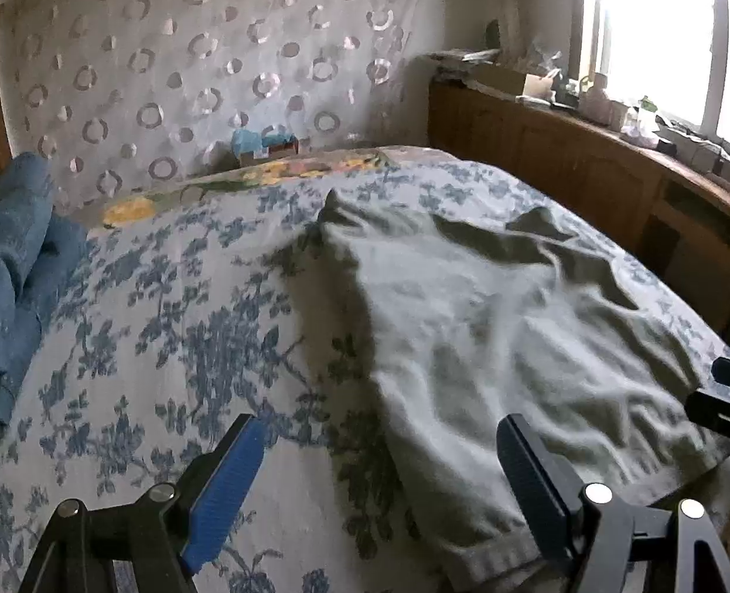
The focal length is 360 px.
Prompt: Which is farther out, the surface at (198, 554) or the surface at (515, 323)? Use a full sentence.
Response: Ranking the surface at (198, 554) and the surface at (515, 323) by depth, the farther comes out as the surface at (515, 323).

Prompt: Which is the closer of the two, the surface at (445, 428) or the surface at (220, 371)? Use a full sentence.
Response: Comparing the surface at (445, 428) and the surface at (220, 371), the smaller distance from the camera belongs to the surface at (445, 428).

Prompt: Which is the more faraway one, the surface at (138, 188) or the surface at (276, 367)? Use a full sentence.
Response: In terms of distance to the camera, between the surface at (138, 188) and the surface at (276, 367) the larger belongs to the surface at (138, 188).

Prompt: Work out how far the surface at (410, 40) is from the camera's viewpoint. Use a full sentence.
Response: The distance from the camera to the surface at (410, 40) is 1712mm.

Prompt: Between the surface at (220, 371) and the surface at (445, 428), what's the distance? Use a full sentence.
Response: As the crow flies, the surface at (220, 371) to the surface at (445, 428) is 123mm.

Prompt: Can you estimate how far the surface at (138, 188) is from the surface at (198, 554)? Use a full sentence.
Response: The Euclidean distance from the surface at (198, 554) to the surface at (138, 188) measures 2132mm.

